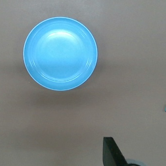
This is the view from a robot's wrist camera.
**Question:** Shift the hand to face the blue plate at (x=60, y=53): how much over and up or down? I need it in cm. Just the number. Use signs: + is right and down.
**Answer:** [+1.1, -7.3]

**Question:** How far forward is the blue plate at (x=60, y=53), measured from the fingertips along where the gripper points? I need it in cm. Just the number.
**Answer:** 36.8

